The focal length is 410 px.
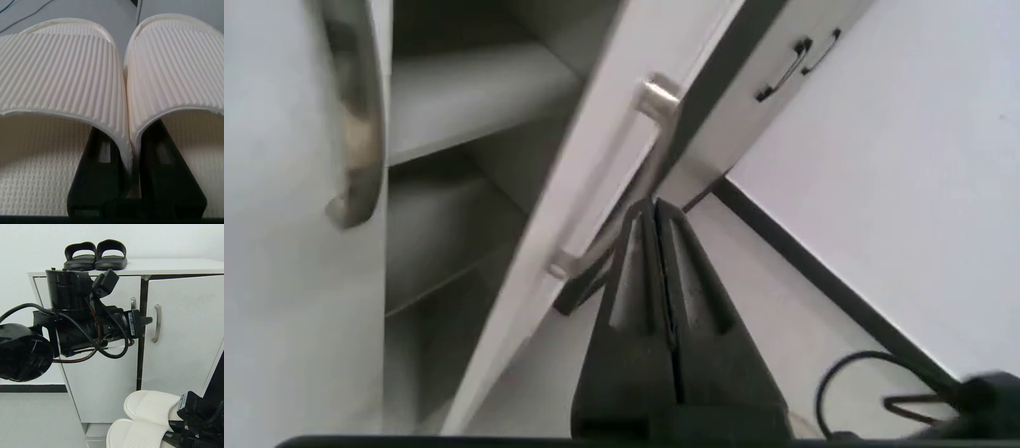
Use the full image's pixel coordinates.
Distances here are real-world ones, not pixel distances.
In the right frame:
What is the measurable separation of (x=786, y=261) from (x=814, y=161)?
307 mm

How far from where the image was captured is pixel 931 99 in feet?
2.88

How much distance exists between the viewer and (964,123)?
0.87m

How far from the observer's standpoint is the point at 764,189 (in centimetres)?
117.2

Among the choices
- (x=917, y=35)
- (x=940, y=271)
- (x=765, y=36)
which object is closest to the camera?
(x=765, y=36)

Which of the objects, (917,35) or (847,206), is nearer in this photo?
(917,35)

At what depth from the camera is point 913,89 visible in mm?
885

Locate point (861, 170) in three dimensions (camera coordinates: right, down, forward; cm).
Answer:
(60.7, -14.7, 101.2)

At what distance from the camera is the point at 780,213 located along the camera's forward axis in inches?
46.29

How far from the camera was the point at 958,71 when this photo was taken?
83.6 centimetres

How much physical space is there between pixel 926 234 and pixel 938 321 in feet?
0.86

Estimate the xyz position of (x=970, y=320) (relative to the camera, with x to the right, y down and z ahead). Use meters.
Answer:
(0.904, 0.237, 1.031)

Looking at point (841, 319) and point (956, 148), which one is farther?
point (841, 319)

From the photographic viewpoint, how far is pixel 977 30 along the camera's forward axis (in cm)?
79.4

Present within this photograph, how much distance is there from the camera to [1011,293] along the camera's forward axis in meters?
0.94

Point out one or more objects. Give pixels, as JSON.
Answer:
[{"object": "handle", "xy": [655, 161]}]

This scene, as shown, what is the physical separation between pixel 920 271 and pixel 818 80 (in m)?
0.56

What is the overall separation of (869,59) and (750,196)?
44.5cm
